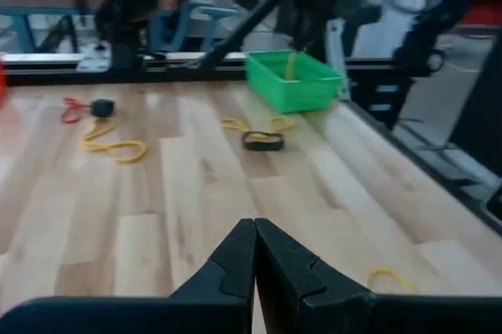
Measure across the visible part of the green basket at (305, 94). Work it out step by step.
Actual size ~ 16.1 cm
Opposite edges: (248, 82), (341, 82)
Size in pixels = 341 - 248 = 93 px
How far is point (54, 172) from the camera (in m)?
0.348
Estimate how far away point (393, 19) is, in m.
2.345
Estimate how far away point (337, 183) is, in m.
0.363
